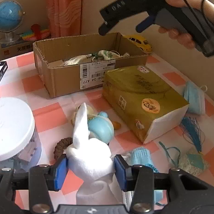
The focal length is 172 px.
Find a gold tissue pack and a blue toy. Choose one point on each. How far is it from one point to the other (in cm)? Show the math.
Gold tissue pack: at (142, 101), depth ≈ 24.8 cm
Blue toy: at (101, 127), depth ≈ 23.2 cm
Gap in the image plane ≈ 7.2 cm
Depth gap = 24.8 - 23.2 = 1.6 cm
Straight-line distance = sqrt(gap in the image plane^2 + depth gap^2) = sqrt(7.2^2 + 1.6^2) = 7.4 cm
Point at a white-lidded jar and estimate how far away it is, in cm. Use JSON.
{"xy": [0, 126], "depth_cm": 19.2}
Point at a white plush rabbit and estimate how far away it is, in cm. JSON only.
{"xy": [90, 158], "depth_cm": 13.2}
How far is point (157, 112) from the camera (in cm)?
23.6
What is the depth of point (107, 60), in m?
0.318
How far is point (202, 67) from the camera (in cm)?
37.5
